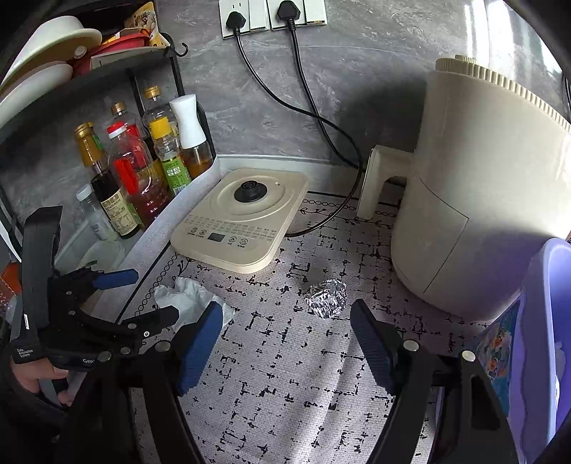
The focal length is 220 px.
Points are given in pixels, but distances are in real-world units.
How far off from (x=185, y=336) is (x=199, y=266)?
9.35 inches

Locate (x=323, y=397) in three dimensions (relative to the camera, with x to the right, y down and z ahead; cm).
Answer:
(3.6, 14.7, 17.2)

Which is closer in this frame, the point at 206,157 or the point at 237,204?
the point at 237,204

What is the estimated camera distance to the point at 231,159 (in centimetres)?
42.9

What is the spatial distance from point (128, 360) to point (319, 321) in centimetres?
20.1

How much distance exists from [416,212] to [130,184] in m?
0.405

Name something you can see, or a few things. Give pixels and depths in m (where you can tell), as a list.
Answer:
- cream air fryer (482, 186)
- purple bin (542, 339)
- foil ball (327, 298): 0.210 m

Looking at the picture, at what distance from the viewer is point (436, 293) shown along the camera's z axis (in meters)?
0.195

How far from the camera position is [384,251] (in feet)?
0.937

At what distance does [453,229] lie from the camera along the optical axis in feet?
0.482

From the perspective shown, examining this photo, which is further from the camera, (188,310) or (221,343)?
(188,310)

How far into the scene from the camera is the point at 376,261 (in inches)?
10.85

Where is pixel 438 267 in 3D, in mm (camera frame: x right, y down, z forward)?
(151, 22, 177)

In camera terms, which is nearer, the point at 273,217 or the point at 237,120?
the point at 273,217

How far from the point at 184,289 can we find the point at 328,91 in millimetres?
358

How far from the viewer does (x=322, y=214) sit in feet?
1.152

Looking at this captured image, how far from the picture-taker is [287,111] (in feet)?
1.076

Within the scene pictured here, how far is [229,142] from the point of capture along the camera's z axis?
1.355 ft
